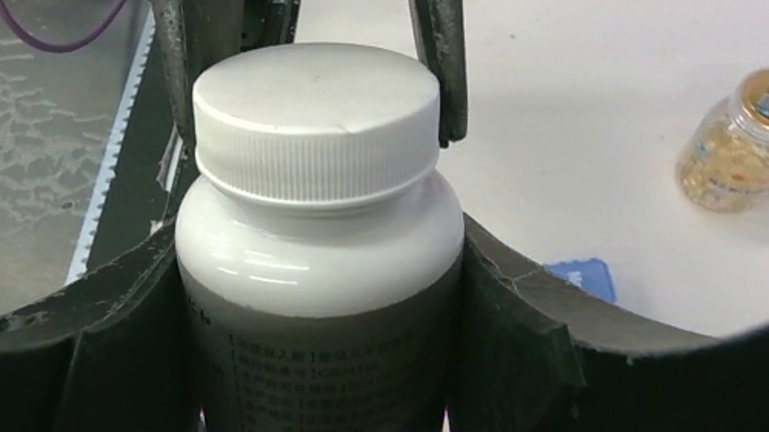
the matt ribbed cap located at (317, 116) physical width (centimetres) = 3.5
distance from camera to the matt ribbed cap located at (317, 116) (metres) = 0.081
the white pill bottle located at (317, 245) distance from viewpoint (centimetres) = 8.5
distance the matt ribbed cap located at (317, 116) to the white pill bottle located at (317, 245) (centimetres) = 1.9
